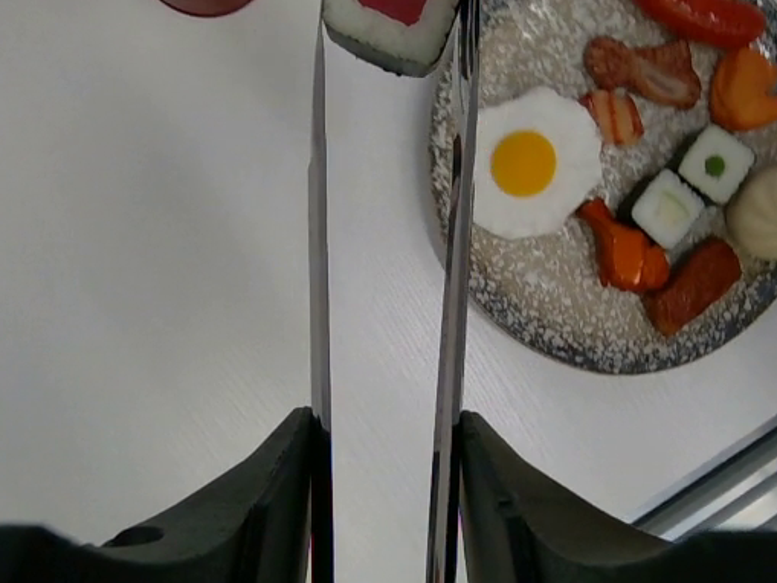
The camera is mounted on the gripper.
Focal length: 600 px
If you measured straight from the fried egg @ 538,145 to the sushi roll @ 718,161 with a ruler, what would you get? Just about 11.9 cm.
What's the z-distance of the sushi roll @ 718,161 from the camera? The sushi roll @ 718,161 sits about 37.4 cm away.
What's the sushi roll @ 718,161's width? Somewhere near 4.2 cm.
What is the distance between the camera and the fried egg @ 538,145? The fried egg @ 538,145 sits about 36.0 cm away.
